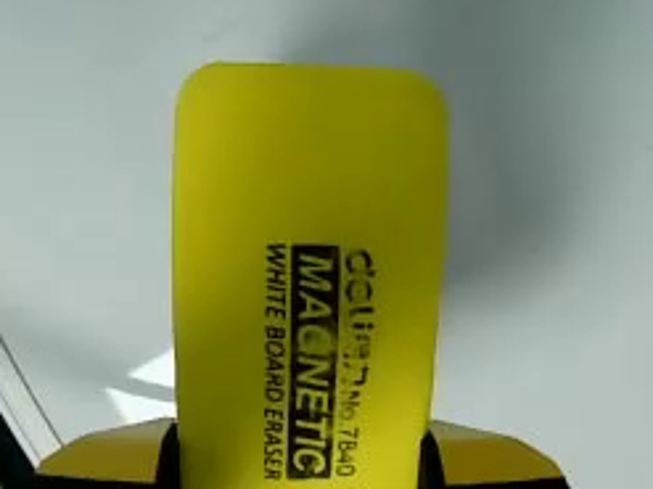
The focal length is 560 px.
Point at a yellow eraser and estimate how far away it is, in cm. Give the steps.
Position in the image: (313, 175)
Edge pixels: (175, 330), (434, 330)
Size in the image = 434 - 175 = 259 px
Real size ≈ 4.3 cm
Distance from the camera = focal length · real size / size in the image = 560 · 4.3 / 259 = 9.3 cm
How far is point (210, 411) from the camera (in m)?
0.087
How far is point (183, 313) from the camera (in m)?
0.087
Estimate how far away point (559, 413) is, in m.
0.172
